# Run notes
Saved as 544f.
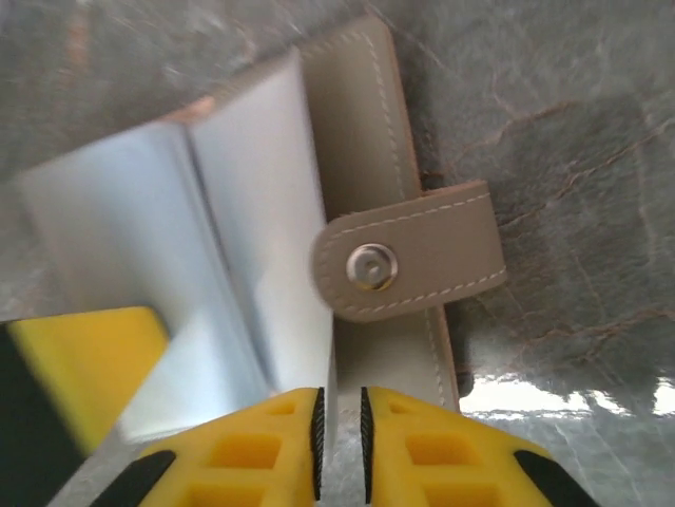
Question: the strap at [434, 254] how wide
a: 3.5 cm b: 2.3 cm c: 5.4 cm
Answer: b: 2.3 cm

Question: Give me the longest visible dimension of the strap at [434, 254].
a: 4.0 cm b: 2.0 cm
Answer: a: 4.0 cm

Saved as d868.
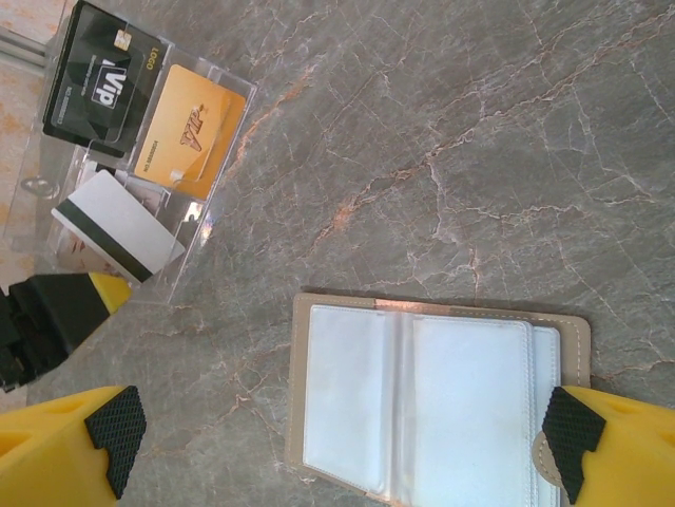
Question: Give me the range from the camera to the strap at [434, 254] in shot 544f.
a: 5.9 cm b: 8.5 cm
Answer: b: 8.5 cm

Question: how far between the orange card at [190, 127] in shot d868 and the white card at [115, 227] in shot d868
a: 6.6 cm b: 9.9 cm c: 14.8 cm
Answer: b: 9.9 cm

